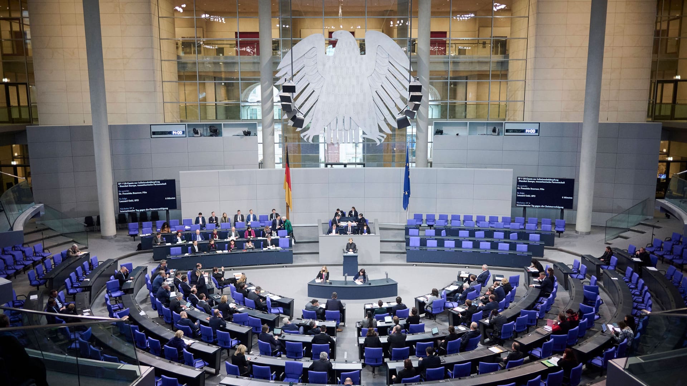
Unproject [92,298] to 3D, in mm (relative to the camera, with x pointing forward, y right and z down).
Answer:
(14352, -7295, 3073)

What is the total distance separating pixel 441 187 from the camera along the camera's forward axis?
2198 centimetres

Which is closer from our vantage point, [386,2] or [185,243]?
[185,243]

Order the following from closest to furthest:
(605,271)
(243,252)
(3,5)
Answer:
(605,271) → (243,252) → (3,5)

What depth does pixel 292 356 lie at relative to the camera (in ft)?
34.5

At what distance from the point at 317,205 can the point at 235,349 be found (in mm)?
10876

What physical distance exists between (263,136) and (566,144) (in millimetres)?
14140

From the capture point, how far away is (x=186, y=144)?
23.2 m

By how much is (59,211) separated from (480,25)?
853 inches

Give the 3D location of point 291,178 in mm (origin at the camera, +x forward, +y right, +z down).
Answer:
(21859, -2305, -626)

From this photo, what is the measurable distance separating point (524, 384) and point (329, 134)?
47.2 ft

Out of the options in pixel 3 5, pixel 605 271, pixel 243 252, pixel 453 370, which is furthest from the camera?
pixel 3 5

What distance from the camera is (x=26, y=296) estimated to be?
42.5 ft

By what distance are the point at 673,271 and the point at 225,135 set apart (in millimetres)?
19098

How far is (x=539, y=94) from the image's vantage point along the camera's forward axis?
2439 centimetres

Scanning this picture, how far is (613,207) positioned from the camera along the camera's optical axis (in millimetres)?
23266

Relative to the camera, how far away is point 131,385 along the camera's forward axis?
233 inches

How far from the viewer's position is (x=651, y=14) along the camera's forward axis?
75.9 ft

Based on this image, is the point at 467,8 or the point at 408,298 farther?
the point at 467,8

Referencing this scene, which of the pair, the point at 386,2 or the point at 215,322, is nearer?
the point at 215,322

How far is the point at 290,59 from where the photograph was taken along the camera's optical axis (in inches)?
822

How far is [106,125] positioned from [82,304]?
1007cm

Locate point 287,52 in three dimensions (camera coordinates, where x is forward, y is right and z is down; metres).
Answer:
(23.83, -2.72, -6.81)
